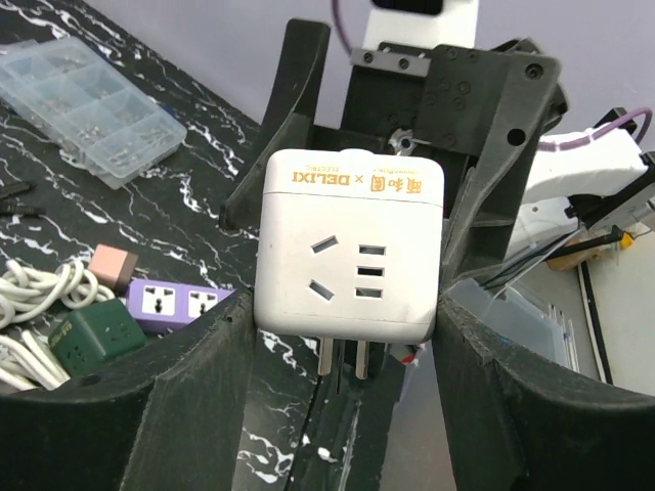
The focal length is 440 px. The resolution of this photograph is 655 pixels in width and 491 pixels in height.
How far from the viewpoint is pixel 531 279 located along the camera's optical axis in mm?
2616

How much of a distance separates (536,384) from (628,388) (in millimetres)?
2841

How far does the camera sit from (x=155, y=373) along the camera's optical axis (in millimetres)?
80

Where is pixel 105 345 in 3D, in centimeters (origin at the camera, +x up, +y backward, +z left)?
(-9.1, -41.2, 20.2)

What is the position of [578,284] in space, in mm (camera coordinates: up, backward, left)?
(-269, -2922, -1722)

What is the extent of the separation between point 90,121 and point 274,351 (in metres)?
0.373

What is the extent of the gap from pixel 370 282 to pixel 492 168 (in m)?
0.089

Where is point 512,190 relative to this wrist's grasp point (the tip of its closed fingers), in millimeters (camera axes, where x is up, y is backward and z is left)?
(45, -59, -83)

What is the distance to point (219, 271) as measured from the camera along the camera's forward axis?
59.7 cm

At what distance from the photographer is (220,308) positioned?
4.96 inches

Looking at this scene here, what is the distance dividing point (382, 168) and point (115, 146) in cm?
53.1

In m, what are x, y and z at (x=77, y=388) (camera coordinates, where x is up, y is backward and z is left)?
(-0.023, -0.073, 0.040)

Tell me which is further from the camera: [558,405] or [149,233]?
[149,233]

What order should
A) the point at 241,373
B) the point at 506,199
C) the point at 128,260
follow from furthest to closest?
1. the point at 128,260
2. the point at 506,199
3. the point at 241,373

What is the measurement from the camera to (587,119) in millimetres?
685

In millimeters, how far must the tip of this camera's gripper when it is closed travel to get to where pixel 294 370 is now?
452

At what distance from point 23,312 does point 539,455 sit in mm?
499

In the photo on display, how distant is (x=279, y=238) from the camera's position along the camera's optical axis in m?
0.133

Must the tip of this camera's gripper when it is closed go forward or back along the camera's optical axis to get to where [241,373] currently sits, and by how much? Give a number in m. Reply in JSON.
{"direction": "back", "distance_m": 0.022}

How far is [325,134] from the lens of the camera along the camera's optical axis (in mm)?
244

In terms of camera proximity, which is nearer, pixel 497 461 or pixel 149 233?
pixel 497 461

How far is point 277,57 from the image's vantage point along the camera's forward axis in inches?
29.74

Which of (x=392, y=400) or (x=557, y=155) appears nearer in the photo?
(x=557, y=155)

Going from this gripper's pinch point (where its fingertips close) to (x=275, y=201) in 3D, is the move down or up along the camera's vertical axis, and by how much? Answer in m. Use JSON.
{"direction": "up", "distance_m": 0.032}

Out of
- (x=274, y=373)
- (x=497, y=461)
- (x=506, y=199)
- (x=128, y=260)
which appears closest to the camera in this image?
(x=497, y=461)

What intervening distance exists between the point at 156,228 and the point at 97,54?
10.51 inches

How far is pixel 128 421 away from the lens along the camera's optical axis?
0.213 feet
